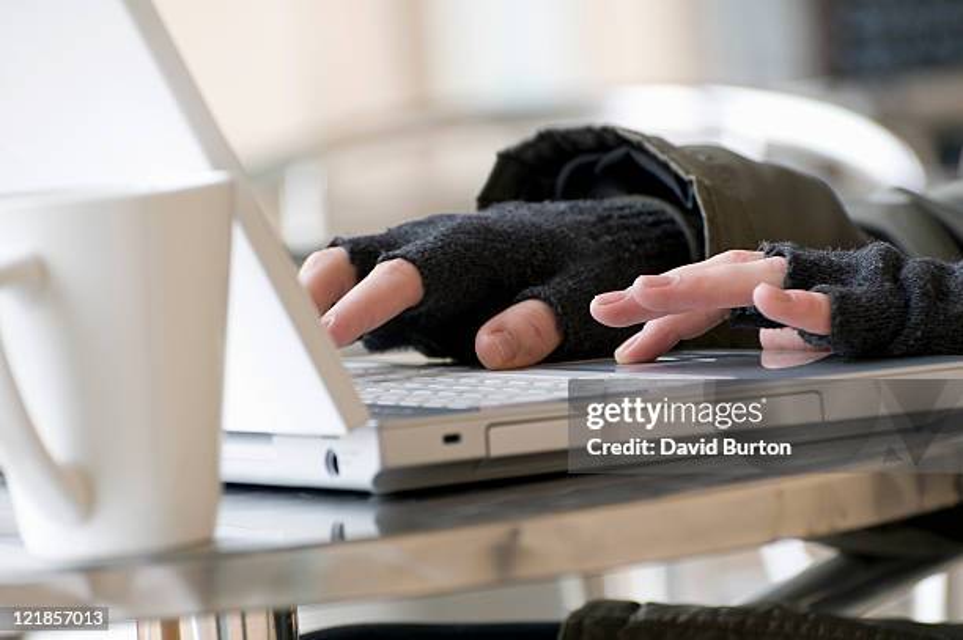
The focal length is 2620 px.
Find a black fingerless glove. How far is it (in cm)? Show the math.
Position in the image: (523, 269)
Opposite edges: (359, 275), (693, 238)
Apparent span = √((693 − 359)² + (275 − 238)²) = 336 px
Real span ≈ 17.4 cm
Depth = focal length × real span ÷ apparent span = 2620 × 17.4 ÷ 336 = 135.7 cm
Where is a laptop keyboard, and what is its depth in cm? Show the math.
Position in the image: (450, 387)
Opposite edges: (354, 382), (567, 390)
Apparent span = √((567 − 354)² + (390 − 382)²) = 213 px
Real span ≈ 9.6 cm
Depth = focal length × real span ÷ apparent span = 2620 × 9.6 ÷ 213 = 118.1 cm
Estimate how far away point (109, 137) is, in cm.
106.1
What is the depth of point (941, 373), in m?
1.161
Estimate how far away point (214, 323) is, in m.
0.980
